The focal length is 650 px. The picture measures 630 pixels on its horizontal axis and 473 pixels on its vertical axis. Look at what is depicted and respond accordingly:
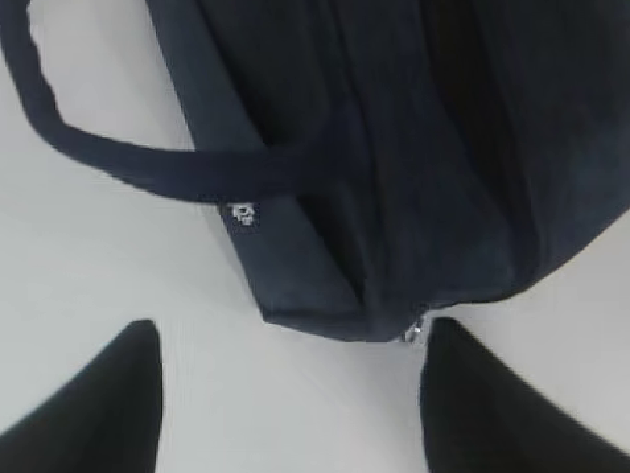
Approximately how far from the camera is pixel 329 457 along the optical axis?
1.178 feet

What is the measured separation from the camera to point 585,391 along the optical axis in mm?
399

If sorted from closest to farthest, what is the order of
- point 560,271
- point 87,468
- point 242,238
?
point 87,468 → point 242,238 → point 560,271

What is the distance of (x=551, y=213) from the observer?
212 mm

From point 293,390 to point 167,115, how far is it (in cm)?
16.5

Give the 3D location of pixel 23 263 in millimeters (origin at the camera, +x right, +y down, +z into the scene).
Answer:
(-150, 14, 329)

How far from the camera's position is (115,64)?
1.142 feet

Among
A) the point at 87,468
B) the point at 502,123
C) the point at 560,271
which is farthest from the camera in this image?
the point at 560,271

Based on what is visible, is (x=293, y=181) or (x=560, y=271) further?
(x=560, y=271)

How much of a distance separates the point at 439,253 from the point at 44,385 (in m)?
0.223

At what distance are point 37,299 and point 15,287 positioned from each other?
13mm

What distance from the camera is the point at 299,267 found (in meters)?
0.271

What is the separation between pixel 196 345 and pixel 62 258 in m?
0.083

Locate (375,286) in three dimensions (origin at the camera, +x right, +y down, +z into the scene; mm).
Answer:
(20, 17, 222)

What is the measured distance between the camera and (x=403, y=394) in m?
0.372

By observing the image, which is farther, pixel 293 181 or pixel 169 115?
pixel 169 115

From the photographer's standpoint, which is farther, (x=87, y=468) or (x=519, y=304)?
(x=519, y=304)

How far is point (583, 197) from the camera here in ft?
0.703

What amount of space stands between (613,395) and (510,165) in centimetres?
25.9

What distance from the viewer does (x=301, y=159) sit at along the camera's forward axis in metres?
0.201

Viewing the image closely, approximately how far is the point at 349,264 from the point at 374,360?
152 mm

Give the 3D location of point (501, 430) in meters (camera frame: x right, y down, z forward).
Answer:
(0.023, 0.024, 0.086)

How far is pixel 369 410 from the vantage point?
1.201 feet
